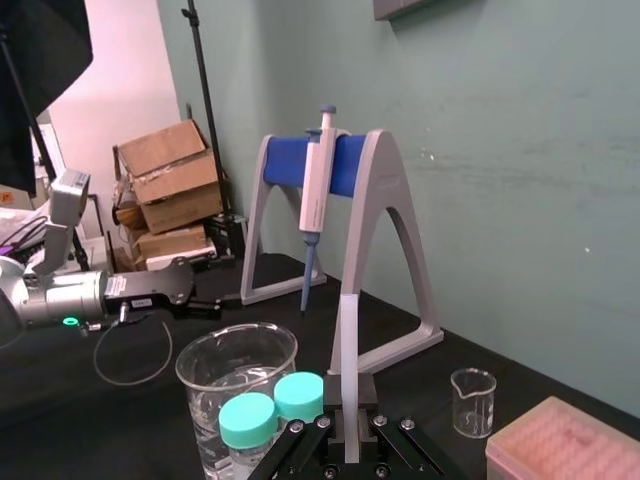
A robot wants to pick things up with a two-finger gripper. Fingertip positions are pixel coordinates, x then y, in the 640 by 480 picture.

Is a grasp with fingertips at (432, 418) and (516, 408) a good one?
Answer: Yes

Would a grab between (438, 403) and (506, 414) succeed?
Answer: Yes

